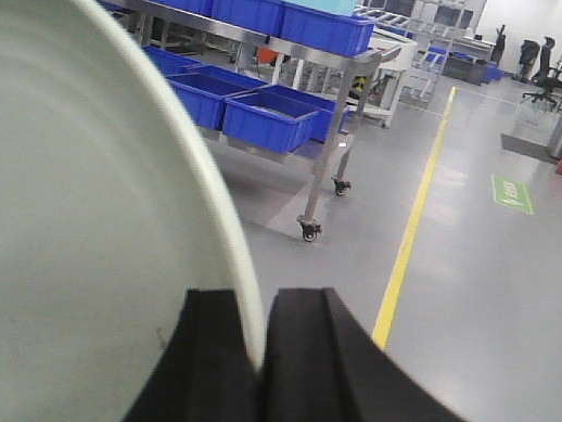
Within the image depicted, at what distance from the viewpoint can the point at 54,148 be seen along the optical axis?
0.138 meters

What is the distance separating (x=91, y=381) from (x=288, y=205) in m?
2.569

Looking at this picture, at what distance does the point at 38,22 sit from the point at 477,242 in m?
2.945

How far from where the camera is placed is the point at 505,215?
3.326m

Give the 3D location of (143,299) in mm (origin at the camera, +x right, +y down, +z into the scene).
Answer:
(-33, 21, 131)

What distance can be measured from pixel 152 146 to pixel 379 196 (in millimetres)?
3047

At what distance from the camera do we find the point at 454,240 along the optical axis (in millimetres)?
2832

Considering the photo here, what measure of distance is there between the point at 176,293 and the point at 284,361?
0.151 feet

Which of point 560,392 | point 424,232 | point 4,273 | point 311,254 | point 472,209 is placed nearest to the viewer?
point 4,273

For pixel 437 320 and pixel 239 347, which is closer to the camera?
pixel 239 347

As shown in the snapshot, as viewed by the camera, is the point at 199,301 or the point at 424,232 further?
the point at 424,232

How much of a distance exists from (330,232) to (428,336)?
2.334 ft

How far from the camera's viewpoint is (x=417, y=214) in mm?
3030

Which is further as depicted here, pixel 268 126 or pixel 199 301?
pixel 268 126

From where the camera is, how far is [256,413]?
80 millimetres

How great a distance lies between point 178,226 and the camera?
125 mm

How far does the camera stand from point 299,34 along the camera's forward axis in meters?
2.081

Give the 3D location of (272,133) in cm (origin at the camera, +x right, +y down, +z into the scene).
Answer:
(-3.3, -32.3, 226.4)

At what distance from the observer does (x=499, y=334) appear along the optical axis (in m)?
2.148

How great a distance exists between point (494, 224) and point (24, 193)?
128.78 inches

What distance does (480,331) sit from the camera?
2136mm

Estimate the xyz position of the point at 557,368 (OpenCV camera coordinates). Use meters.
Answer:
(1.015, 0.577, 2.102)

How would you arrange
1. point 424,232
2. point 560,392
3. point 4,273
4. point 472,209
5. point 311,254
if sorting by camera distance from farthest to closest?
point 472,209 → point 424,232 → point 311,254 → point 560,392 → point 4,273
